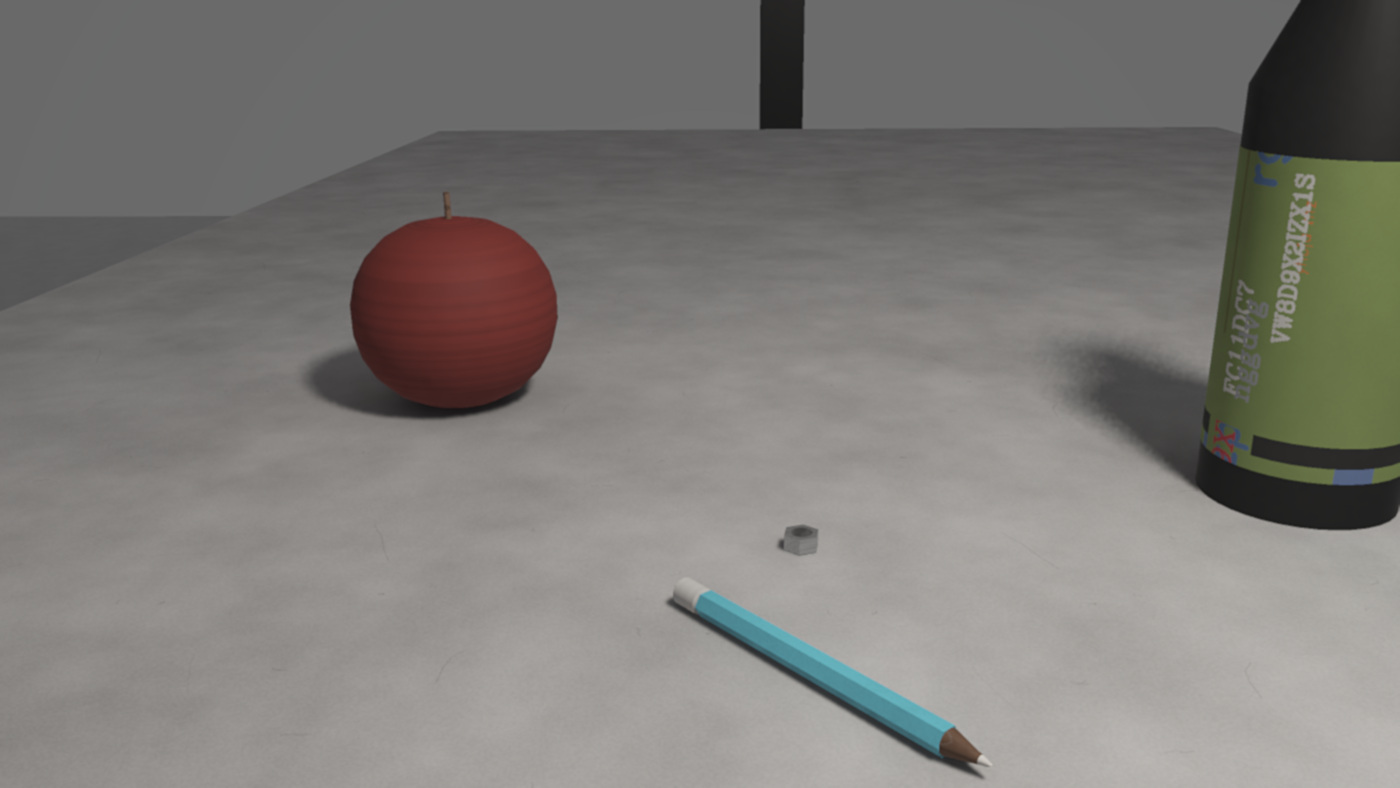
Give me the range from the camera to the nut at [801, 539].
Approx. 34.0 cm
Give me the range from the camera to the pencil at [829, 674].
Approx. 27.1 cm
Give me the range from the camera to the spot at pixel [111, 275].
Approx. 70.7 cm
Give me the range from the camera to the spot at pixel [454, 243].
Approx. 43.6 cm
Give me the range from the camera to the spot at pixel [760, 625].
Approx. 29.0 cm
